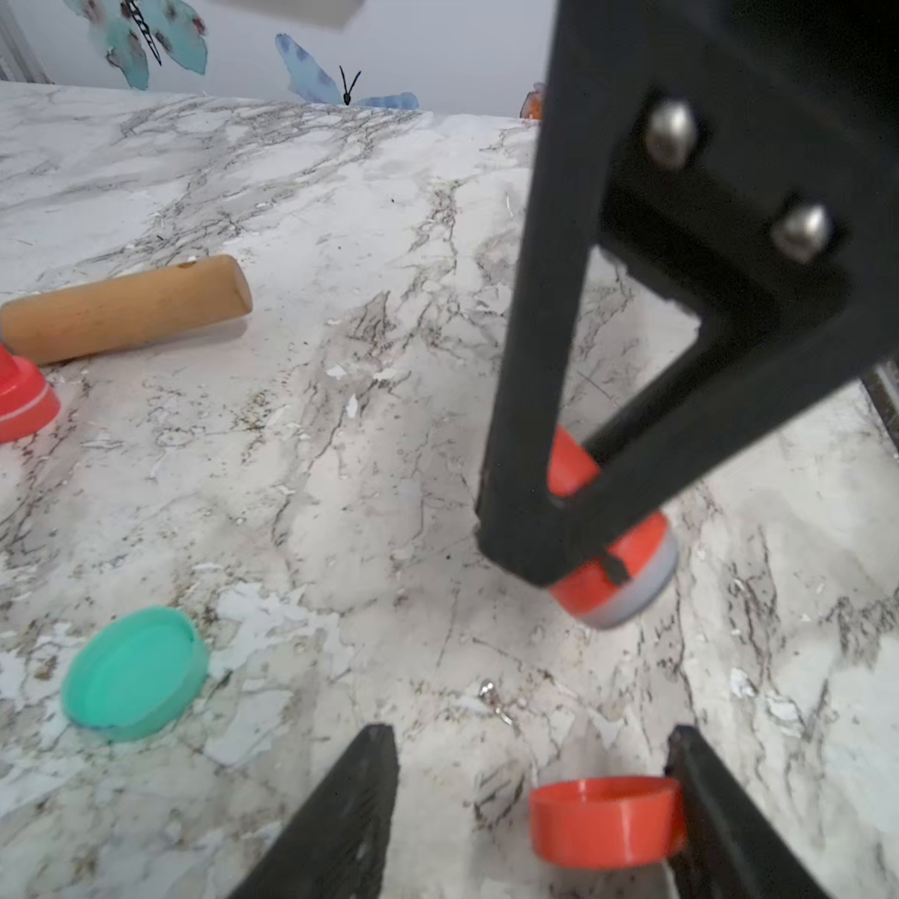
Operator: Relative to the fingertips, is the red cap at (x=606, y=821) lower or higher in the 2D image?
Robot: lower
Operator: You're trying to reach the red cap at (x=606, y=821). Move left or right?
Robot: right
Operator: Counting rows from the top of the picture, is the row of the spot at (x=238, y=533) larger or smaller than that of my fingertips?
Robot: smaller
